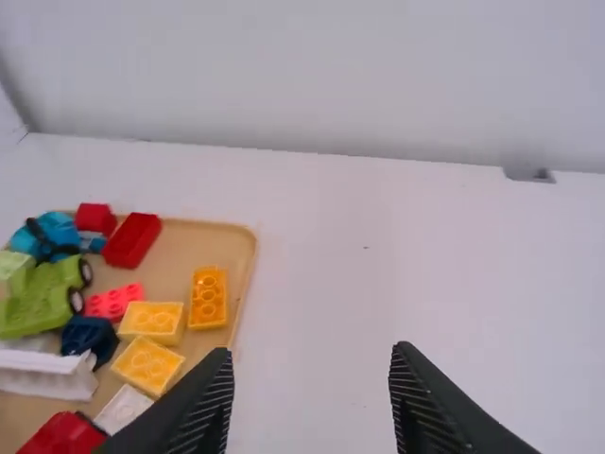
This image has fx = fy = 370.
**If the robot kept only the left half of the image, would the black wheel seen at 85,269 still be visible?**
yes

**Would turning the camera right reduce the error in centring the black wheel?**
no

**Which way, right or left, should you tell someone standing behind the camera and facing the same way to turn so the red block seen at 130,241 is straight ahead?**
left

